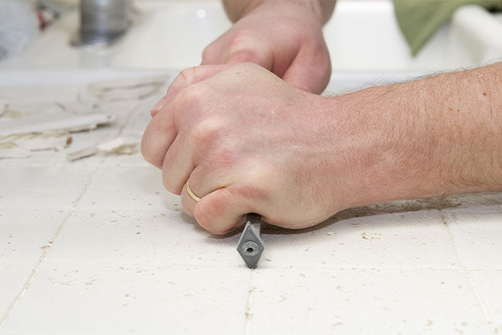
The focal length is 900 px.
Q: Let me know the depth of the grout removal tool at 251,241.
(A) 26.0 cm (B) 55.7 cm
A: B
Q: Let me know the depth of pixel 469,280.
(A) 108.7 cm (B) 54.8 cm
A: B
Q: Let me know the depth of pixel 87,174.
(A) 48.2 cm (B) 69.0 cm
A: B
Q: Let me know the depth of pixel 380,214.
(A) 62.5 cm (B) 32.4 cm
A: A
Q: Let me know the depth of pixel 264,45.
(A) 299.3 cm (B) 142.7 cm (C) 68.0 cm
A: C
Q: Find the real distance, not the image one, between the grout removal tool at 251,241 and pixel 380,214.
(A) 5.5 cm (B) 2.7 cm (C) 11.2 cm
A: C
